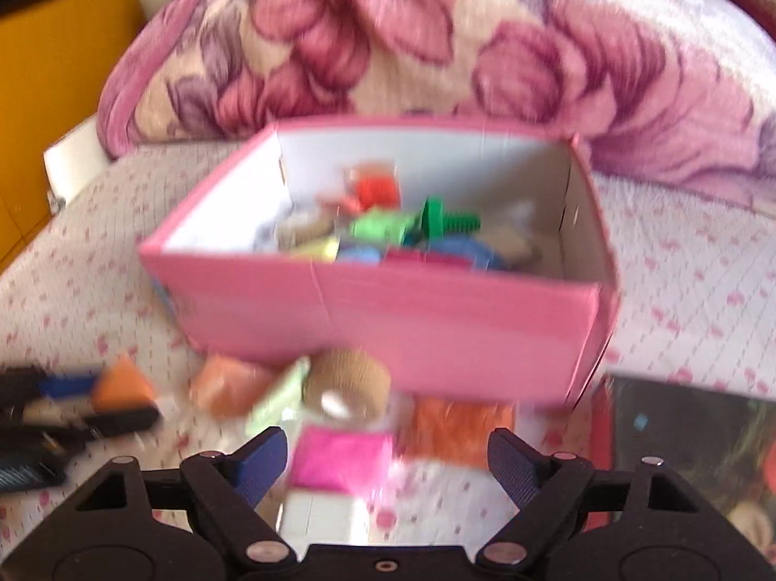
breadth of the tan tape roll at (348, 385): 51 mm.
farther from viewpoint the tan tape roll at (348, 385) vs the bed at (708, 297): The bed.
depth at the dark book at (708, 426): 175 mm.
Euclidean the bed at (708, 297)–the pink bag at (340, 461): 344 mm.
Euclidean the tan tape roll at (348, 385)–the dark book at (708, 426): 216 mm.
